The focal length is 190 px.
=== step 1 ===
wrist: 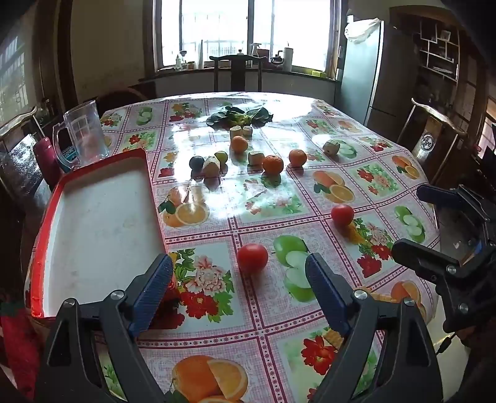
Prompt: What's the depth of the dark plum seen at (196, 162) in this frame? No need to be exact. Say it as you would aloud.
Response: thirty-two centimetres

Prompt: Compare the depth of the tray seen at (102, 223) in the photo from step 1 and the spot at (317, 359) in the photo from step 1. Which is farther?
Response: the tray seen at (102, 223) in the photo from step 1

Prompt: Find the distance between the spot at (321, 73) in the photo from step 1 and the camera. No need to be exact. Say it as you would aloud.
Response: one hundred forty-two centimetres

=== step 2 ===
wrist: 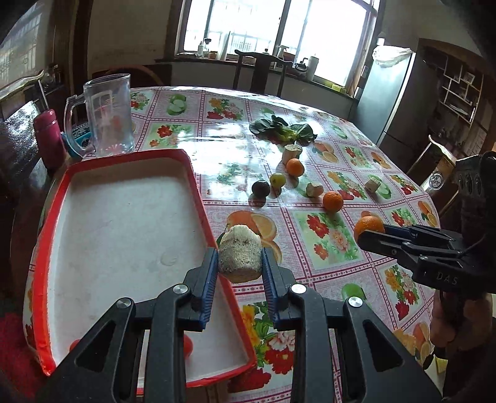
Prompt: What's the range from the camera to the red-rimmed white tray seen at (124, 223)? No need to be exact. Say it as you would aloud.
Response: twenty centimetres

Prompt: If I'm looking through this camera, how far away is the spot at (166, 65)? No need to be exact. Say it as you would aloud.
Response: one hundred twenty centimetres

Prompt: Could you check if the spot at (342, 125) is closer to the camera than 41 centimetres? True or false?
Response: false

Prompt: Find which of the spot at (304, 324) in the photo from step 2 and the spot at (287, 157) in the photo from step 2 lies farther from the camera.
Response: the spot at (287, 157) in the photo from step 2

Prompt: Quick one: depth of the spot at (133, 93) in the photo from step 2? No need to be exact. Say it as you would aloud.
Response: thirty-nine centimetres

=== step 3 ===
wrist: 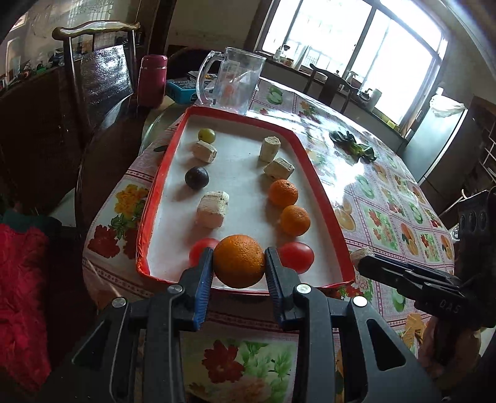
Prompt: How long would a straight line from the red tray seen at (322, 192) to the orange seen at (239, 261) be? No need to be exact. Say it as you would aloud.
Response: nineteen centimetres

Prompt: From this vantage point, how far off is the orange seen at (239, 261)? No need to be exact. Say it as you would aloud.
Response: ten centimetres

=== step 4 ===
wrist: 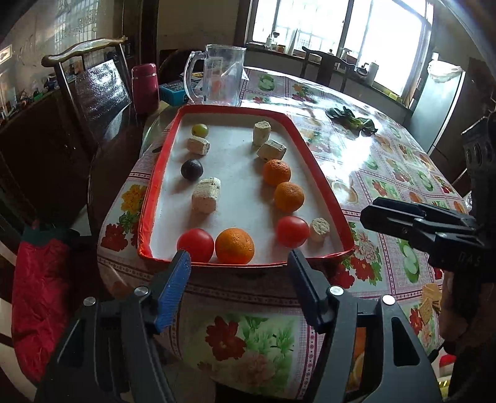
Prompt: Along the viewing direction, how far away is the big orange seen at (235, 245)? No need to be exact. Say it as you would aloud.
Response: fifteen centimetres

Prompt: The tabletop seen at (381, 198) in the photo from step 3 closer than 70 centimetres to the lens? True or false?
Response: true

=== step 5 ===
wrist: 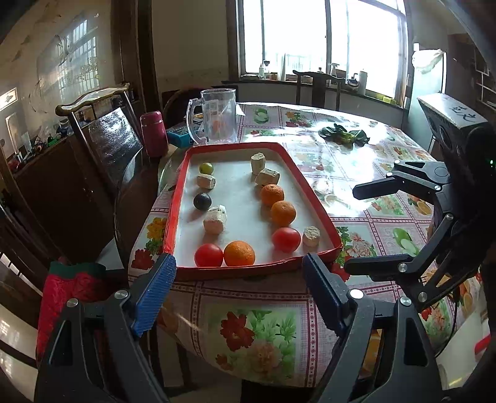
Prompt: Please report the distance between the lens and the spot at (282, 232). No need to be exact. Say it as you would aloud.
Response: twenty-two centimetres

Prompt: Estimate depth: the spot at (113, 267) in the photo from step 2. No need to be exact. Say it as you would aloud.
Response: sixteen centimetres

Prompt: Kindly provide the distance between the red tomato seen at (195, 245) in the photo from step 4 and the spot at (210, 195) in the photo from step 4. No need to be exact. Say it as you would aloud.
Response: five centimetres

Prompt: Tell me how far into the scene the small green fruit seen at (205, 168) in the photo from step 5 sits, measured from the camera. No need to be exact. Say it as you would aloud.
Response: thirty-five centimetres

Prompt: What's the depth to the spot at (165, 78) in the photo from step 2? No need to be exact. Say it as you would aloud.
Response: one hundred twenty-eight centimetres

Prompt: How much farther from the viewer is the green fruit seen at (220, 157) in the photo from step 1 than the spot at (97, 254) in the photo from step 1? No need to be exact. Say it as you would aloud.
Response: fourteen centimetres

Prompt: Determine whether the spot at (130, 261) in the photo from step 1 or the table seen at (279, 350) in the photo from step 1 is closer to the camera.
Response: the table seen at (279, 350) in the photo from step 1

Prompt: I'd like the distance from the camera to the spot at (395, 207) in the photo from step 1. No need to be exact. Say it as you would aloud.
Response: twenty-seven centimetres

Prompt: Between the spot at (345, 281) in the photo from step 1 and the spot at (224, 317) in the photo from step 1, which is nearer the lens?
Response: the spot at (345, 281) in the photo from step 1

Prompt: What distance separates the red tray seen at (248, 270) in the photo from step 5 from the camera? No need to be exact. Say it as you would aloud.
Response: eighteen centimetres

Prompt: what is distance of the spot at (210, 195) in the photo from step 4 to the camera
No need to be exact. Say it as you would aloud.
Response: eighteen centimetres

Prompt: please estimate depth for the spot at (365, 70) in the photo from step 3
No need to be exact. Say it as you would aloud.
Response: one hundred eighteen centimetres

